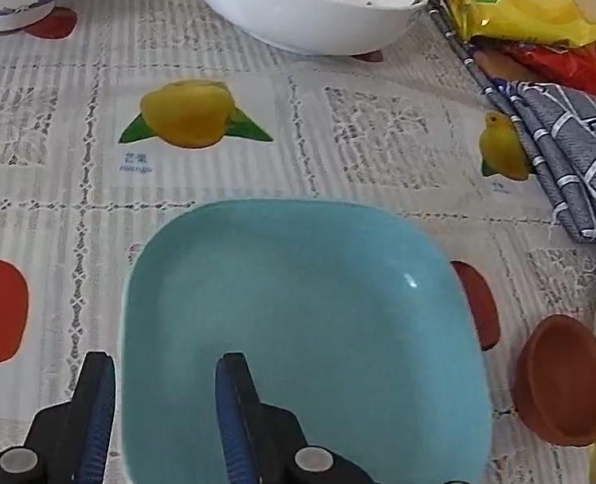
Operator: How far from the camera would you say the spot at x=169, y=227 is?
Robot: Approx. 7.3in.
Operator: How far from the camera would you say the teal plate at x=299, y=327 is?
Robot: Approx. 8.2in.
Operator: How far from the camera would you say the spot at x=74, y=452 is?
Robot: Approx. 2.8in.
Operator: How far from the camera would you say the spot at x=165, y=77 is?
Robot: Approx. 11.6in.
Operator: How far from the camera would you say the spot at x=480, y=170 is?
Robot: Approx. 13.3in.
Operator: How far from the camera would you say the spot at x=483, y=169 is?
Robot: Approx. 13.4in.
